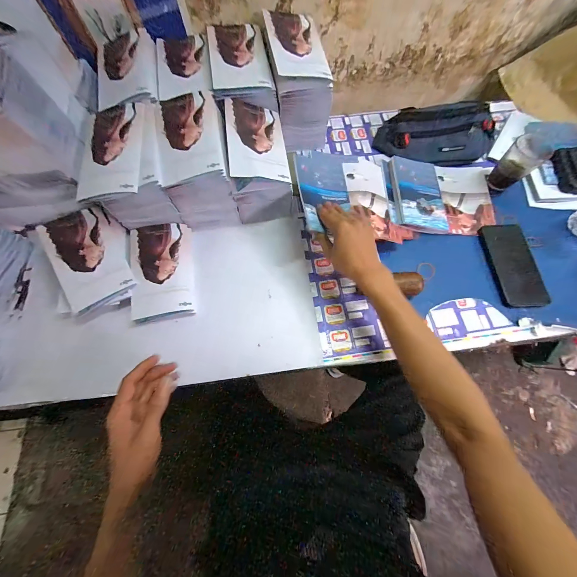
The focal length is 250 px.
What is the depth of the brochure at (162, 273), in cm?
45.5
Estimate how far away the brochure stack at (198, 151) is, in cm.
47.3
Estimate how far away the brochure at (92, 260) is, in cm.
43.4
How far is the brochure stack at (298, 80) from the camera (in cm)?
52.9
